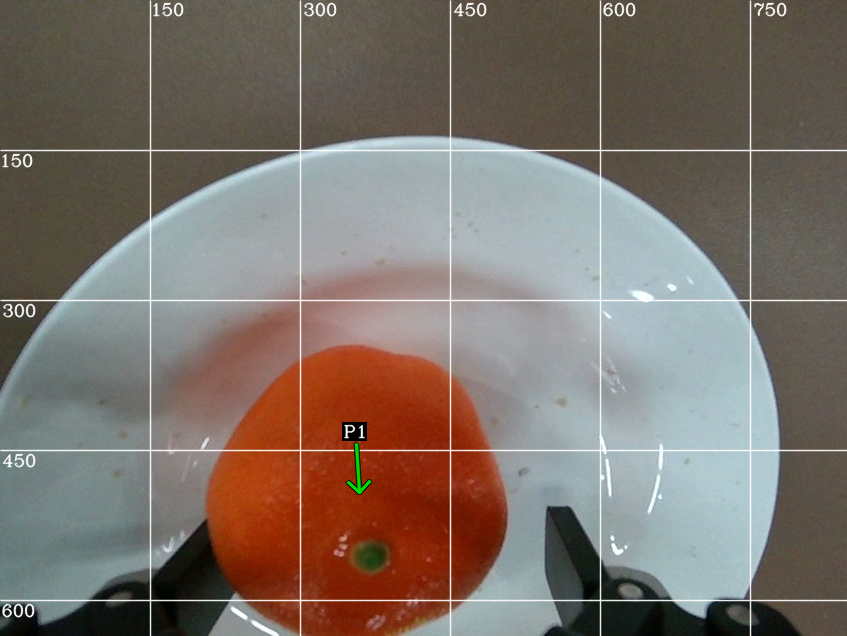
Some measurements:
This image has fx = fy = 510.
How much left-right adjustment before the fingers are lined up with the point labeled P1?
left: 0.004 metres

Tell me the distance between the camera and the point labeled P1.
approximately 0.109 metres

